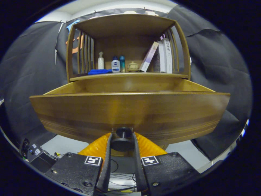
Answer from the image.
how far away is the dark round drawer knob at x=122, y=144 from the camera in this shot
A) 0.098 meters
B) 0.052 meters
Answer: A
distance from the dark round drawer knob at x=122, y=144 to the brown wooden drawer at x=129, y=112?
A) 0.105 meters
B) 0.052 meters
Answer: B
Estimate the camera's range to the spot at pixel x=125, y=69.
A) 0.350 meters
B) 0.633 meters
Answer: B
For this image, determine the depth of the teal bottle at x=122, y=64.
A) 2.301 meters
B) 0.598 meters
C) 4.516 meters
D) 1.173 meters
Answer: B
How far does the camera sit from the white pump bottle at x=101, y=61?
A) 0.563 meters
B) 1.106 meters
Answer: A
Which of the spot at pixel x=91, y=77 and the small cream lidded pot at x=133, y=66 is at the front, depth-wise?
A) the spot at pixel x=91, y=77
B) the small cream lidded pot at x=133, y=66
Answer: A
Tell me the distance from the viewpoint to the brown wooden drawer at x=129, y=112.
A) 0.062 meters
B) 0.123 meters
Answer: B
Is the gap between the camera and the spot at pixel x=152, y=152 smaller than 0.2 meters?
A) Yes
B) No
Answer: A
